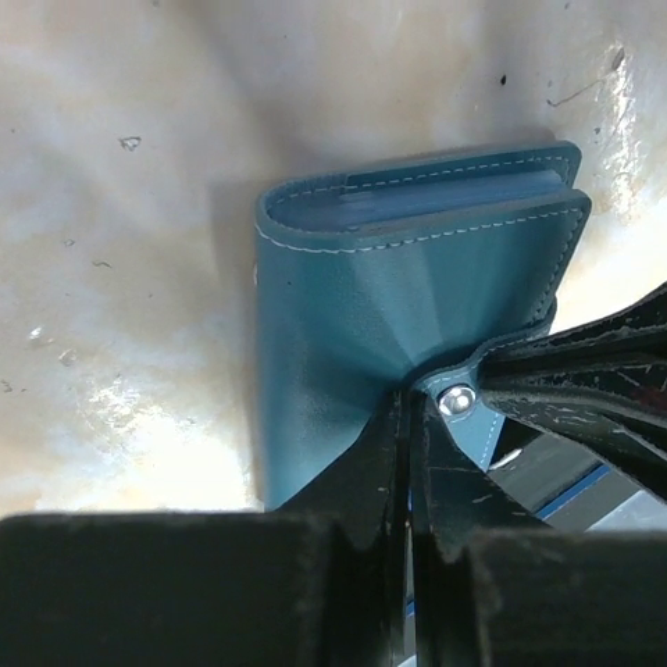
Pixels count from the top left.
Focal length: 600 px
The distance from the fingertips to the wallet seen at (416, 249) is 2 inches.
